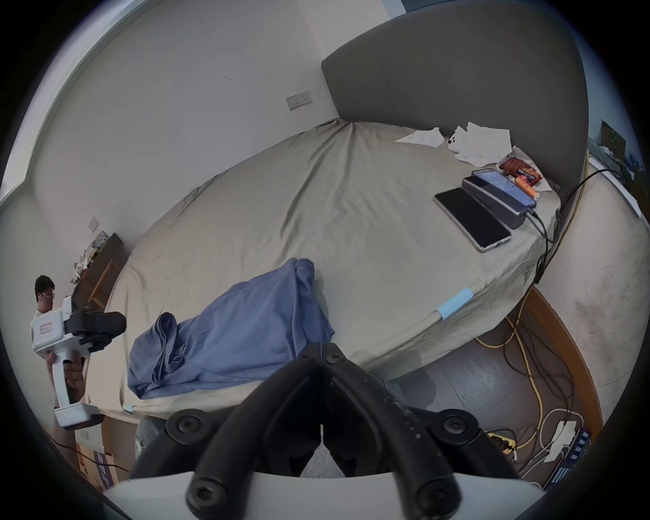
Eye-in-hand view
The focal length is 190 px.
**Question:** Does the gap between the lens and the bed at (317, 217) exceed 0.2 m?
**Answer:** Yes

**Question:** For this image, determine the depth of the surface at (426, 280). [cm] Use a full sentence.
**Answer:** From the lens, the surface at (426, 280) is about 22.9 cm away.

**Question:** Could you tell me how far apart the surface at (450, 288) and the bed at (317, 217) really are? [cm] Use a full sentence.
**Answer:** Going straight from the surface at (450, 288) to the bed at (317, 217) covers 28.5 cm.

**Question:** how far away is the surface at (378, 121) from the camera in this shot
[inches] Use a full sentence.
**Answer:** The depth of the surface at (378, 121) is 32.1 in.

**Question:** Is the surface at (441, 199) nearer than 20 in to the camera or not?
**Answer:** Yes

